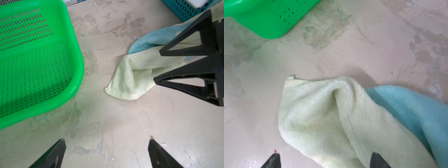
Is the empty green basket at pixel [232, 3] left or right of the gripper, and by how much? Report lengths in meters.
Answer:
0.078 m to the left
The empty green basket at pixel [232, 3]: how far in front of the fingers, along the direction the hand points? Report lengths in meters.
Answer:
0.075 m
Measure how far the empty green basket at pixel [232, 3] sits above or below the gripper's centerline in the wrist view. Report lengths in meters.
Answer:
0.092 m up
